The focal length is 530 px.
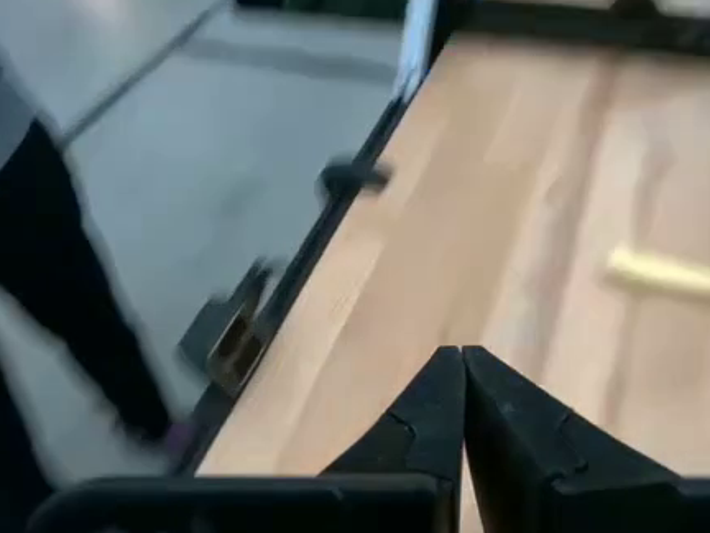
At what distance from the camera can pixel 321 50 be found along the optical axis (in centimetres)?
213.8

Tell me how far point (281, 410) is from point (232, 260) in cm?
121.5

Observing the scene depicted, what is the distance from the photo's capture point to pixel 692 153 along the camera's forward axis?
419 millimetres

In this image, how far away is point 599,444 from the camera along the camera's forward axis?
6.2 centimetres

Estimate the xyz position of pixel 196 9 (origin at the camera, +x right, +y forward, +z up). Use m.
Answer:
(-0.716, 2.512, 1.172)

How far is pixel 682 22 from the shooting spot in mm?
492

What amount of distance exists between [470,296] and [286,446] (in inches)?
6.23

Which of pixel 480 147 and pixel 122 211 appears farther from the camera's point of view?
pixel 122 211

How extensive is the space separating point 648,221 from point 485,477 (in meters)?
0.371

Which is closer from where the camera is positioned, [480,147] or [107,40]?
[480,147]

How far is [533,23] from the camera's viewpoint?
21.48 inches

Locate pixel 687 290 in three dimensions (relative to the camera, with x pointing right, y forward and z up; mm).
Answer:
(228, 342, -16)

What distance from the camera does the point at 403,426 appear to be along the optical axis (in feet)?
0.227

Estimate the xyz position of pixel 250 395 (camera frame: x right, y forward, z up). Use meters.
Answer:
(-0.067, 0.354, -0.084)

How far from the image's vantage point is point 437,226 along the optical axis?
0.417 m

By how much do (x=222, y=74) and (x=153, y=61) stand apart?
13.91 inches

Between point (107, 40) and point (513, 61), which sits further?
point (107, 40)

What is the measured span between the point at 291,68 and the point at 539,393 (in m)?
2.175

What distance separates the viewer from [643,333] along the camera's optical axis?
33.0 cm

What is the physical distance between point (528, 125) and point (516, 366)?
24.3 centimetres

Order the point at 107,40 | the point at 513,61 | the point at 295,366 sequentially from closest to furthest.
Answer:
the point at 295,366, the point at 513,61, the point at 107,40

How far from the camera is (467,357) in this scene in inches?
3.83

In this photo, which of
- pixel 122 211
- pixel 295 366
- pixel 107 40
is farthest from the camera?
pixel 107 40
